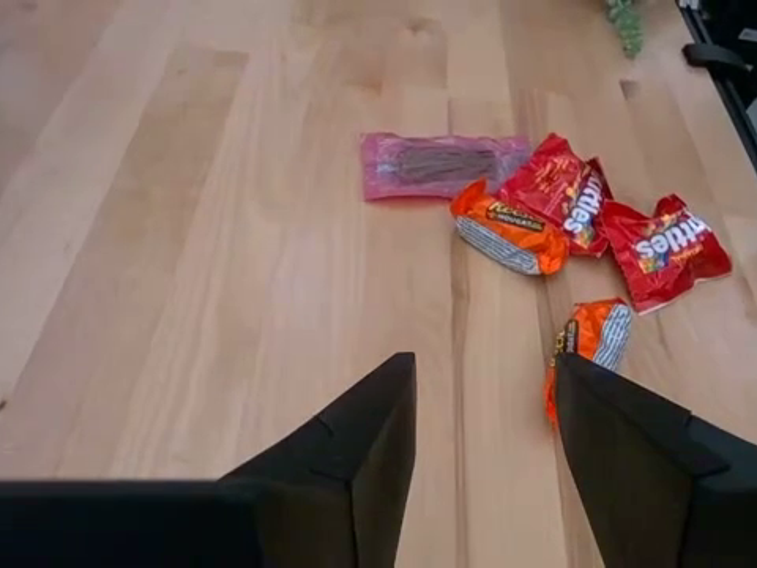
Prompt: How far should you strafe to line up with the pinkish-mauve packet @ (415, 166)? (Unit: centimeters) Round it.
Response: 3 cm to the left

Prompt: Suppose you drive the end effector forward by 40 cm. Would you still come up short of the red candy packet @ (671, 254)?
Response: no

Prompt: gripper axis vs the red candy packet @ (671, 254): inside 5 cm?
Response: no

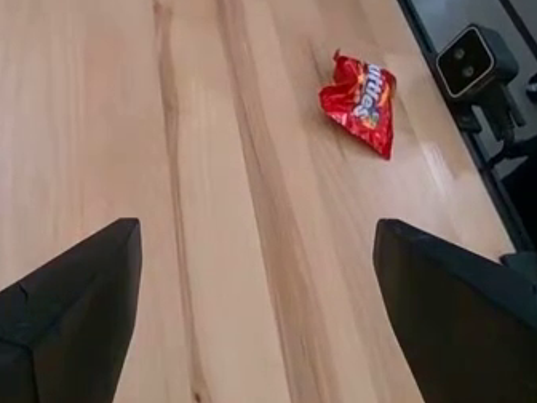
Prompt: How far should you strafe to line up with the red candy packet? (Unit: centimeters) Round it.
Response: 8 cm to the right

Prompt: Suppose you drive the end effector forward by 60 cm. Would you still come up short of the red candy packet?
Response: no

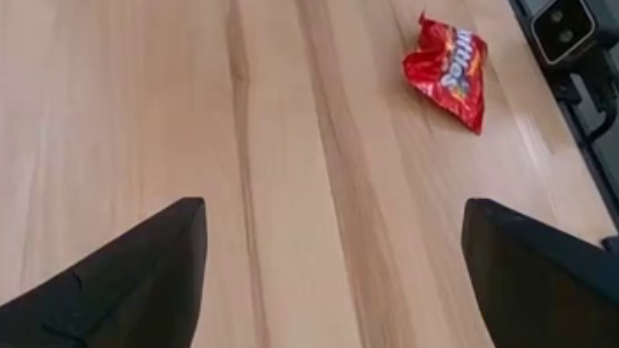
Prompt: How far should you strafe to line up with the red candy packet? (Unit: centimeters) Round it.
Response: 8 cm to the right

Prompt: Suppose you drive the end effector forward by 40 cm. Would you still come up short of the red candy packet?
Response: no

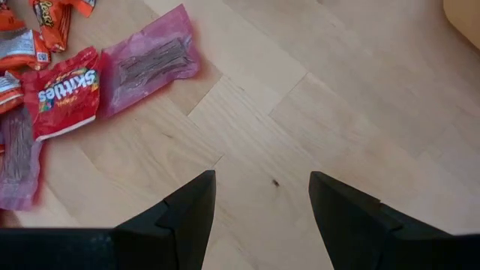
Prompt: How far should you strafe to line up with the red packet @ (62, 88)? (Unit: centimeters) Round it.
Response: 18 cm to the left

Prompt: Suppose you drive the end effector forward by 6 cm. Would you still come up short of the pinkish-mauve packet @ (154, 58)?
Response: yes

